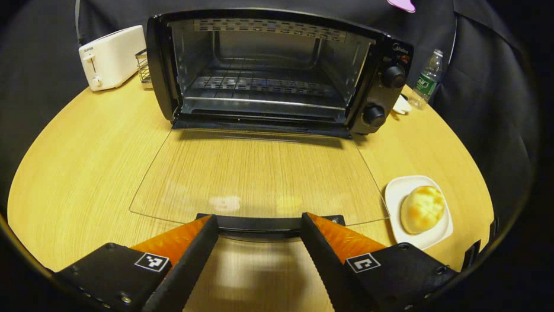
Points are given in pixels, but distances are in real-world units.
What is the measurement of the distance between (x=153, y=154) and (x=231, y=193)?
5.22 inches

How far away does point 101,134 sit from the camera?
0.748 feet

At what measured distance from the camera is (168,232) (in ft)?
0.353

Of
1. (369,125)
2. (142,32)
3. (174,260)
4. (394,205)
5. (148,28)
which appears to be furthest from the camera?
(142,32)

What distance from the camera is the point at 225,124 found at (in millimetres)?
252

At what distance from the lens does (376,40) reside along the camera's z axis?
6.61 inches

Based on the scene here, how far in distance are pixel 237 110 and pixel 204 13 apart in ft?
0.508

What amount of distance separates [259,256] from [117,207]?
0.181 metres

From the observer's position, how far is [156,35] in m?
0.139

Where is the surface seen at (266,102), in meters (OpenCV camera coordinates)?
(-0.013, -0.079, 0.238)

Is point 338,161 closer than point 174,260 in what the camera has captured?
No

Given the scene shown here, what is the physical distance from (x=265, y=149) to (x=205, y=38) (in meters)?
0.261

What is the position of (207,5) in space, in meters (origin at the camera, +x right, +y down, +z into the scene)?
(-0.226, -0.565, 0.402)

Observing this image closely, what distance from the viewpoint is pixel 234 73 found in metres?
0.318

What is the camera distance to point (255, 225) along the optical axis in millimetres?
163

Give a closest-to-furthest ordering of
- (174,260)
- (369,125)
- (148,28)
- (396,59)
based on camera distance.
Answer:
(174,260)
(148,28)
(396,59)
(369,125)

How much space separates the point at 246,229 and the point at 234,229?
0.44 inches

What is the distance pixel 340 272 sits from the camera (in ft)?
0.246

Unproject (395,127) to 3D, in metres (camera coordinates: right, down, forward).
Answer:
(0.258, -0.061, 0.348)

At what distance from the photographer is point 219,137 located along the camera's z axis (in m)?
0.268

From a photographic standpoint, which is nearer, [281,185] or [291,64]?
[281,185]

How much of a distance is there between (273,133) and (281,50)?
0.258 m

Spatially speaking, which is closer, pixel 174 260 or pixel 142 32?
pixel 174 260
